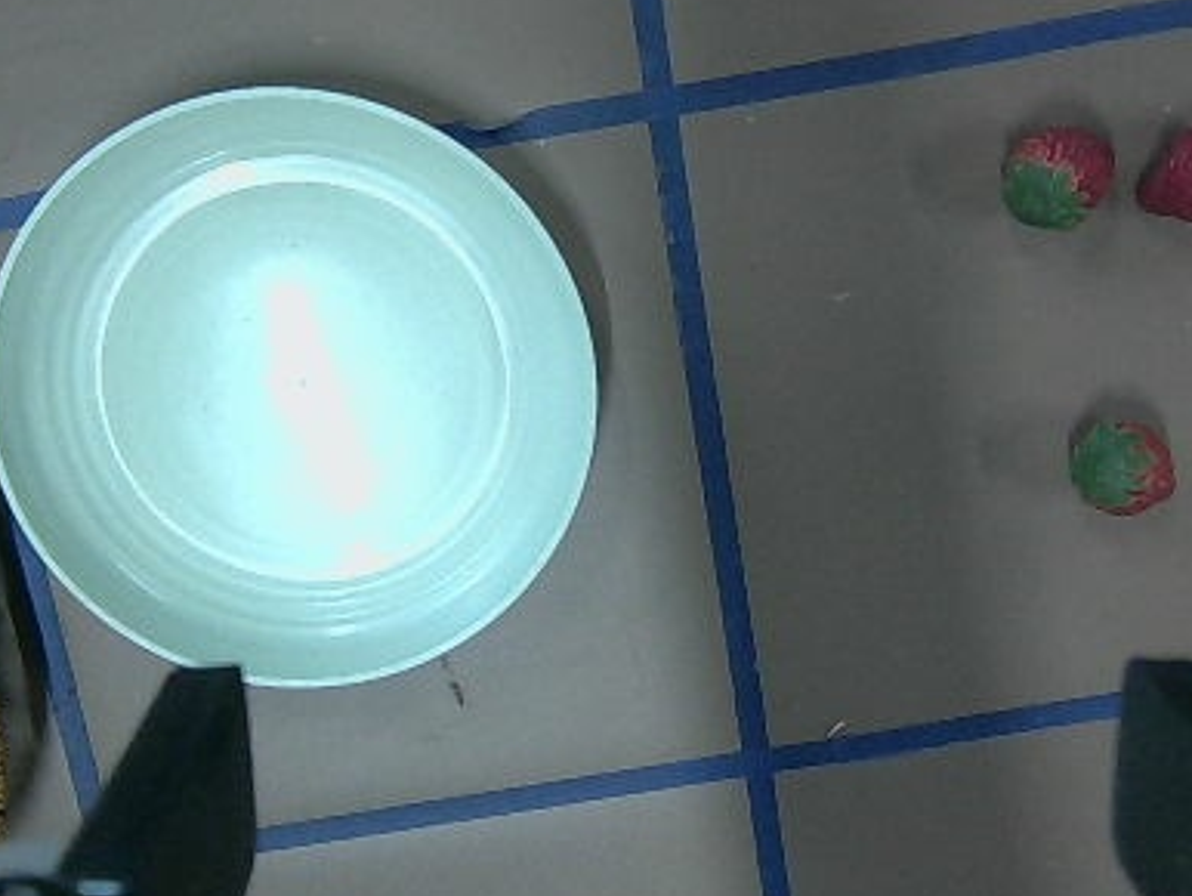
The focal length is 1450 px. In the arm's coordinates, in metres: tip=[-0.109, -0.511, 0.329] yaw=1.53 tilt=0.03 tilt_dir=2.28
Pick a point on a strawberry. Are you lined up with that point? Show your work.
Strawberry: at (1057, 174)
Where the gripper would land: (610, 279)
Offset right in the image ≈ 0.137 m
Offset up in the image ≈ 0.035 m
Image right, in the arm's axes = (cos(yaw), sin(yaw)) = (cos(1.53), sin(1.53)) = (0.041, 0.999)
Image up, in the arm's axes = (-sin(yaw), cos(yaw)) = (-0.999, 0.041)
Move = offset right × image right + offset up × image up = 0.137 × (0.041, 0.999) + 0.035 × (-0.999, 0.041) = (-0.029, 0.138) m
New position = tip + move = (-0.109, -0.511) + (-0.029, 0.138) = (-0.138, -0.373) m
Distance to move = √((-0.029)² + 0.138²) = 0.141 m
Lined up (within 0.02 m)? 0.141 ≥ 0.02, so no
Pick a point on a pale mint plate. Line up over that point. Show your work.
Pale mint plate: at (288, 347)
Where the gripper would land: (610, 279)
Offset right in the image ≈ -0.106 m
Offset up in the image ≈ -0.020 m
Image right, in the arm's axes = (cos(yaw), sin(yaw)) = (cos(1.53), sin(1.53)) = (0.041, 0.999)
Image up, in the arm's axes = (-sin(yaw), cos(yaw)) = (-0.999, 0.041)
Move = offset right × image right + offset up × image up = -0.106 × (0.041, 0.999) + (-0.020) × (-0.999, 0.041) = (0.016, -0.107) m
New position = tip + move = (-0.109, -0.511) + (0.016, -0.107) = (-0.093, -0.618) m
Distance to move = √(0.016² + (-0.107)²) = 0.108 m
Lined up before the move (within 0.02 m)? 0.108 ≥ 0.02, so no
